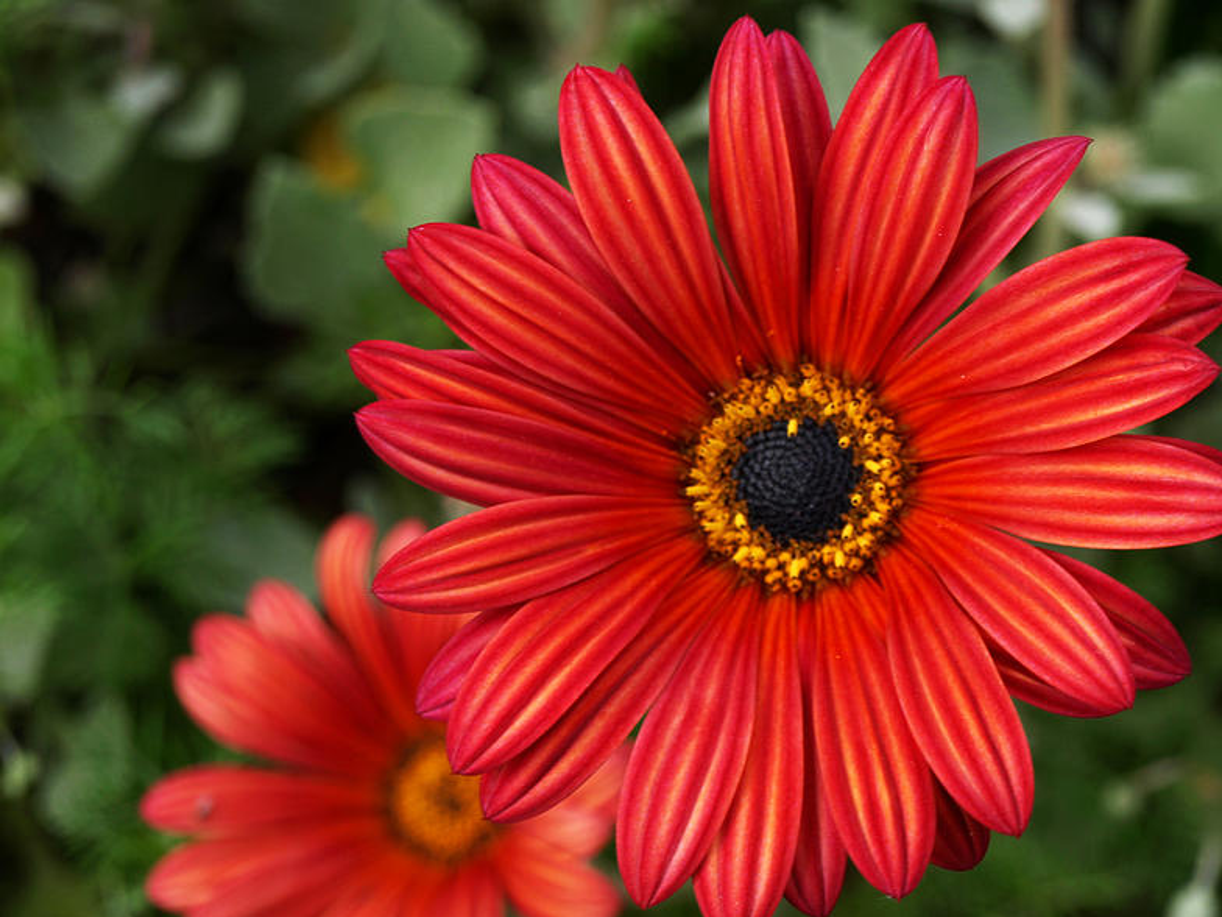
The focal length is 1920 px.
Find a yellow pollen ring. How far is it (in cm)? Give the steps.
Position in the image: (791, 412)
Edges: (767, 587), (825, 373)
Apparent span = √((825 − 767)² + (587 − 373)²) = 222 px
Real span ≈ 2.0 cm
Distance from the camera = focal length × real span ÷ apparent span = 1920 × 2.0 ÷ 222 = 17.3 cm
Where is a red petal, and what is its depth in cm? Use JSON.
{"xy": [762, 794], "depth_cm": 15.6}
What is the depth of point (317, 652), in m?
0.20
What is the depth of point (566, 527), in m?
0.16
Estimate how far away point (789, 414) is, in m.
0.18
